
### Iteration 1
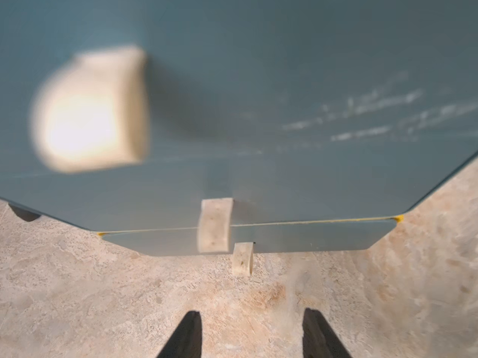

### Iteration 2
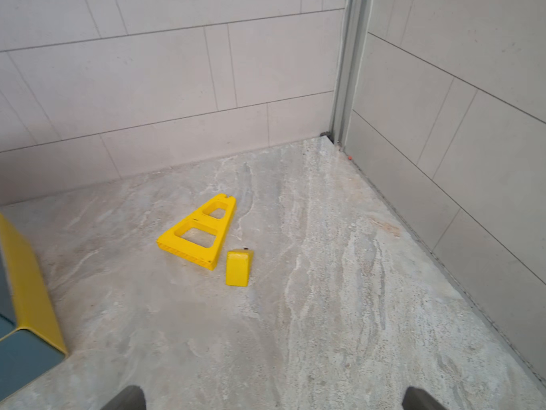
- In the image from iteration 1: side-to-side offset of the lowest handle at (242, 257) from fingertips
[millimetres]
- Left 8 millimeters.
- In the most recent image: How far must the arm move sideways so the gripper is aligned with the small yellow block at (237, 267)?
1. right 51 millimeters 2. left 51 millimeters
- 2
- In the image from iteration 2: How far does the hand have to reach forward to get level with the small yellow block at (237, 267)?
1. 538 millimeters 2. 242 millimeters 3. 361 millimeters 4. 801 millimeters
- 2
